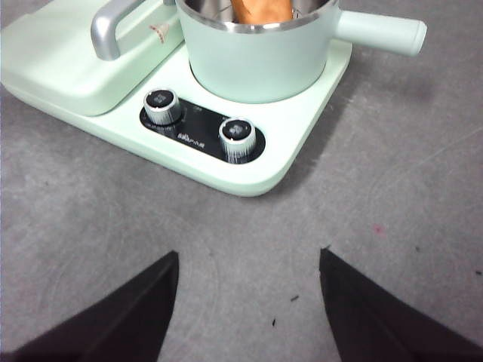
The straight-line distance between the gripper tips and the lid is 33.4 cm.
